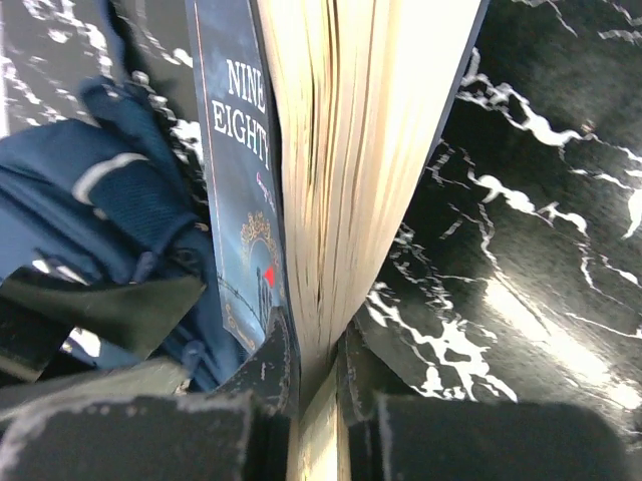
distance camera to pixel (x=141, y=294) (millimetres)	254
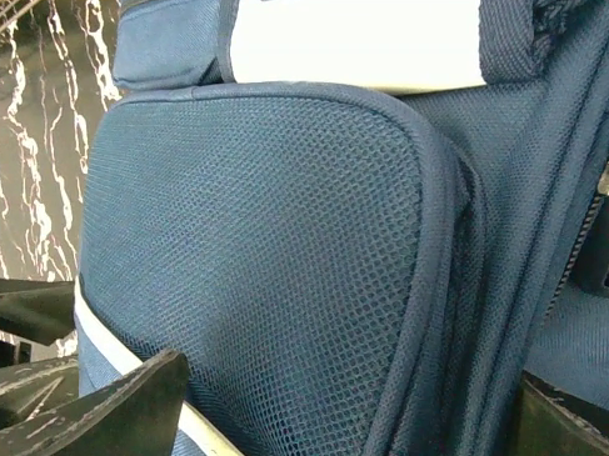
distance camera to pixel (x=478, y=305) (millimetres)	99
